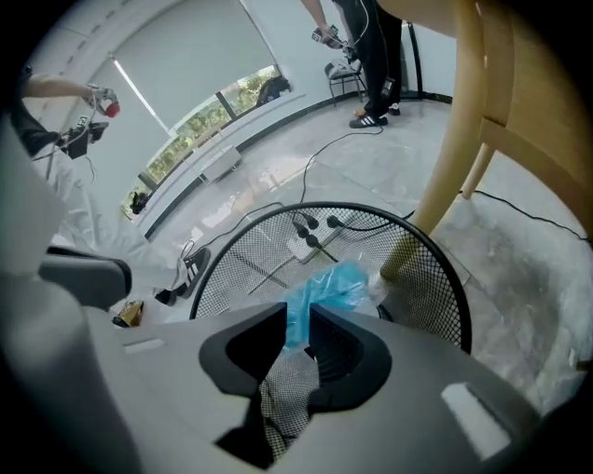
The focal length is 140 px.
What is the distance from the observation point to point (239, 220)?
682 mm

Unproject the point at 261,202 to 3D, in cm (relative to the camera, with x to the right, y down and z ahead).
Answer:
(-17.6, -17.3, 68.4)

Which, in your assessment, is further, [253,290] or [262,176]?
[262,176]

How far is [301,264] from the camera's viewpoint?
1.316ft

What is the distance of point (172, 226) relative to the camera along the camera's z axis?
1269 millimetres

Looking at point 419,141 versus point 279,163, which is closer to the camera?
point 419,141

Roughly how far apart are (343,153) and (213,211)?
2.990ft

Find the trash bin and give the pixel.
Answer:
[422, 277]

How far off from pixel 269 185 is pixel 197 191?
1375 millimetres

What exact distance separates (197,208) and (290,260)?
47.03 inches

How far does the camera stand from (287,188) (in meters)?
0.66

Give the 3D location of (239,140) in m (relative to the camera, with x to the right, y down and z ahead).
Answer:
(-0.755, -1.257, 1.546)

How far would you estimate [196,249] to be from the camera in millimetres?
728

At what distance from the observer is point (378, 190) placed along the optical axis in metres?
0.44

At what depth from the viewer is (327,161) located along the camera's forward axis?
2.167 ft

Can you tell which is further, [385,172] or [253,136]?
[253,136]

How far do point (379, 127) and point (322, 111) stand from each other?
3.911 ft

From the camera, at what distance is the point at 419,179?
0.39m
